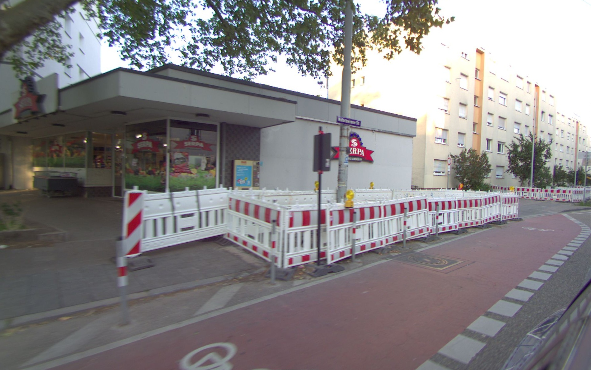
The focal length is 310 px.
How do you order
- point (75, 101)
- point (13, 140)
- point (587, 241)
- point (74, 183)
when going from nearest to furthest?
point (75, 101)
point (587, 241)
point (74, 183)
point (13, 140)

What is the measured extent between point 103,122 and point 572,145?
274 ft

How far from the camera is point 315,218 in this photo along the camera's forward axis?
5.35m

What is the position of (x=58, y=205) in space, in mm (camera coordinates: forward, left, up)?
(9374, 7154, -713)

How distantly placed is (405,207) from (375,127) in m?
7.17

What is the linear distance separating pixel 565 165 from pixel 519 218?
5268cm

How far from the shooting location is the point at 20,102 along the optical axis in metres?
9.67

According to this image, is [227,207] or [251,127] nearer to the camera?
[227,207]

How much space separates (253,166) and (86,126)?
713cm

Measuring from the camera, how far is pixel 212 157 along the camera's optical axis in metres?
9.80

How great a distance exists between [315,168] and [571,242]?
308 inches

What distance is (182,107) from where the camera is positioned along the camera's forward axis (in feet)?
25.6

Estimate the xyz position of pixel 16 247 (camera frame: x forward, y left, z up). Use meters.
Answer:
(5.36, 4.84, -1.11)

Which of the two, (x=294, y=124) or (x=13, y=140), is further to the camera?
(x=13, y=140)

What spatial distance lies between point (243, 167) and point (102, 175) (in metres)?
6.88

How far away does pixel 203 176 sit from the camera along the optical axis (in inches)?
371

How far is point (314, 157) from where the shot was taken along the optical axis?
39.2 ft

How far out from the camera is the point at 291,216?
4981 mm

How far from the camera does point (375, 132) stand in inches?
550

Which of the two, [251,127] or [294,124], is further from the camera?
[294,124]

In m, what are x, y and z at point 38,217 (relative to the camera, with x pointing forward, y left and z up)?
(7.69, 6.36, -0.87)

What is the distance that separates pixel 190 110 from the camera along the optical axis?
820 cm

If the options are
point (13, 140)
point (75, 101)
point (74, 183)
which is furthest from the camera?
point (13, 140)
